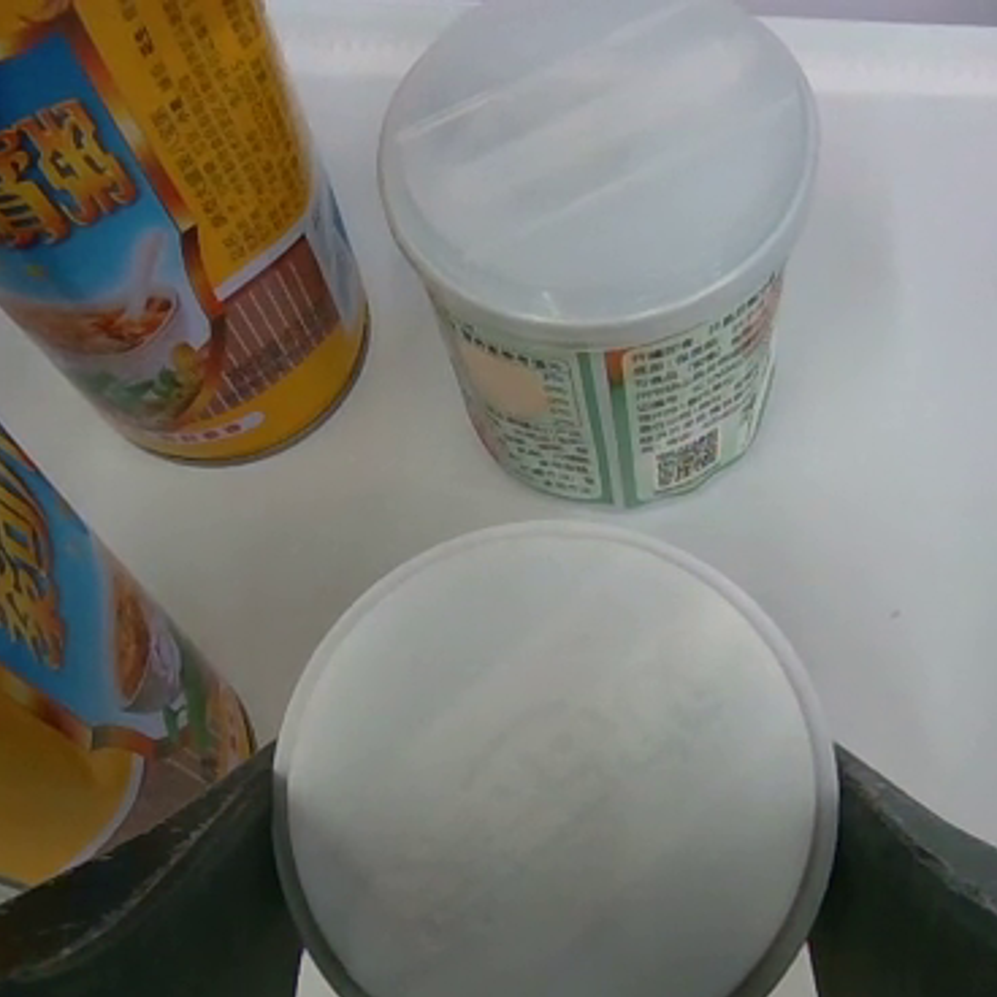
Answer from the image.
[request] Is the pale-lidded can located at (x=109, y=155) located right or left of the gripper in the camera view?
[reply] left
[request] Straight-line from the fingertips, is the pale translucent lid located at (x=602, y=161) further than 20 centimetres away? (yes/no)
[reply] no
